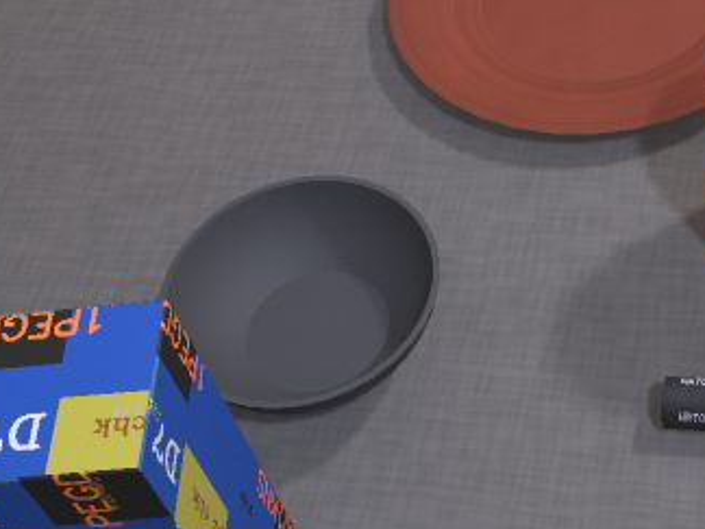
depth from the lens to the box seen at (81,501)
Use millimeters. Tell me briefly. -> 441mm or so.
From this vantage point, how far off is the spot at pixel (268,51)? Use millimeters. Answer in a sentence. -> I'd say 773mm.
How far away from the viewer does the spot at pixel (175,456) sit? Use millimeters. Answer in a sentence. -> Its depth is about 454mm.
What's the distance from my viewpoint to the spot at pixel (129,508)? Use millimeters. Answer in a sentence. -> Its depth is about 443mm.
